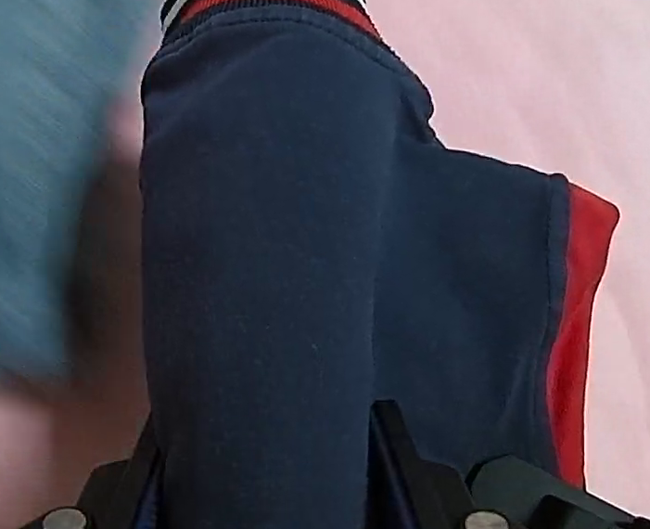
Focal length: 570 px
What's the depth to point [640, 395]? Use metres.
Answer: About 0.364 m
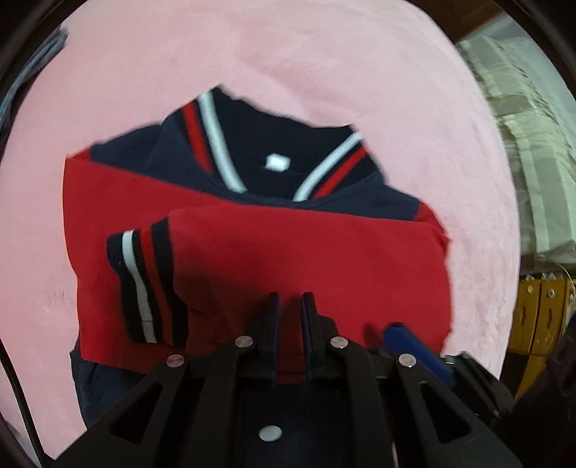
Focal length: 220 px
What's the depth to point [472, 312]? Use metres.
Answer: About 0.216 m
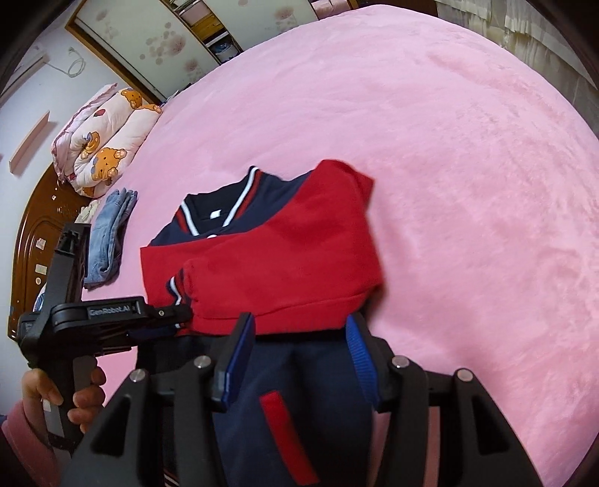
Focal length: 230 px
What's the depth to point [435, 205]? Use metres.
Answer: About 0.160 m
